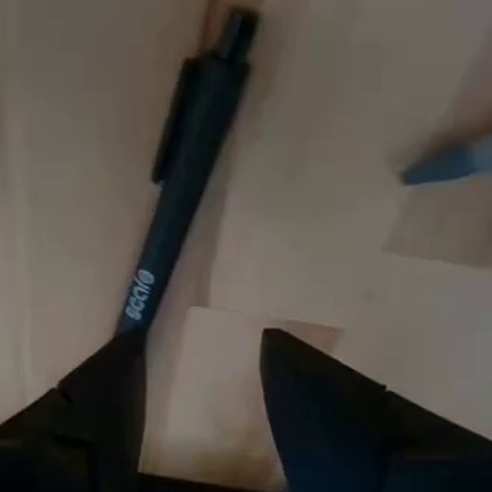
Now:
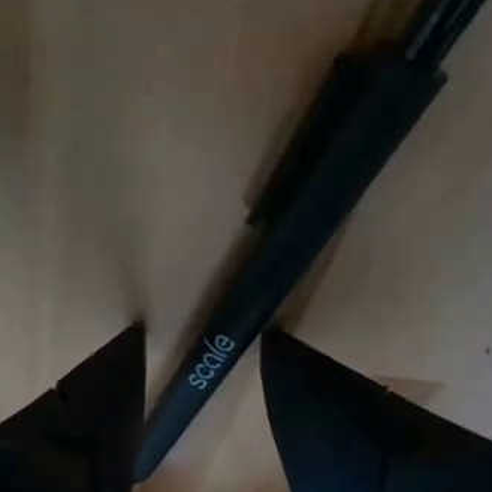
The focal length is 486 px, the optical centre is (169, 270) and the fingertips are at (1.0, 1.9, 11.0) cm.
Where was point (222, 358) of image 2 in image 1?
[147, 290]
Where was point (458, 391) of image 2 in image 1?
[355, 335]
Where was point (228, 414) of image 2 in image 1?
[175, 359]
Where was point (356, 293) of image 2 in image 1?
[250, 240]
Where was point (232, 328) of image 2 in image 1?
[151, 265]
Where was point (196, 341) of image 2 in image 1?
[136, 283]
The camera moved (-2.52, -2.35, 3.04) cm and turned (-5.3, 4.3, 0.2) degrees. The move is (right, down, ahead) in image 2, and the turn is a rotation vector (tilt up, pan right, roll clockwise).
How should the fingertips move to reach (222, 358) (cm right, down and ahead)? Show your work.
Same point in image 1: (147, 290)
Lens distortion: small
Without the rotation = (147, 290) rotated by (5.3, -4.3, -0.2) degrees = (110, 245)
Shift in y = 245 - 358 = -113 px
Pixels from centre = 245 - 270 = -25 px
Depth = (focal length * move down - pixels from centre * move ahead) / shift = (486 * (-2.35) - (-25) * 3.04) / (-113) = (-1142.1 - (-76)) / (-113) = -1066.1 / (-113) = 9.4 cm
Right of the camera = (x - centre x) * depth / focal length = (222 - 169) * 9.4 / 486 = 1.0 cm
Down from the camera = (y - centre y) * depth / focal length = (358 - 270) * 9.4 / 486 = 1.7 cm
From the fingertips = (right, down, depth) - fingertips = (1.0, 1.7, 9.4) - (1.0, 1.9, 11.0) = (0.0, -0.2, -1.6) cm
Would closing now pinch that exact spot? yes
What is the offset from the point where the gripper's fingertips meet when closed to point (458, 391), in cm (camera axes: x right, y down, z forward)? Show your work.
Same point in image 1: (355, 335)
Lens distortion: small
Without the rotation = (355, 335) rotated by (5.3, -4.3, -0.2) degrees = (313, 288)
Shift in x = 313 - 458 = -145 px
Pixels from centre = 313 - 169 = 144 px
Depth = (focal length * move right - pixels from centre * move ahead) / shift = (486 * (-2.52) - 144 * 3.04) / (-145) = (-1224.72 - 437.76) / (-145) = -1662.48 / (-145) = 11.5 cm
Right of the camera = (x - centre x) * depth / focal length = (458 - 169) * 11.5 / 486 = 6.8 cm
Down from the camera = (y - centre y) * depth / focal length = (391 - 270) * 11.5 / 486 = 2.9 cm
From the fingertips = (right, down, depth) - fingertips = (6.8, 2.9, 11.5) - (1.0, 1.9, 11.0) = (5.8, 1.0, 0.5) cm
Would closing now pinch that exact spot? no
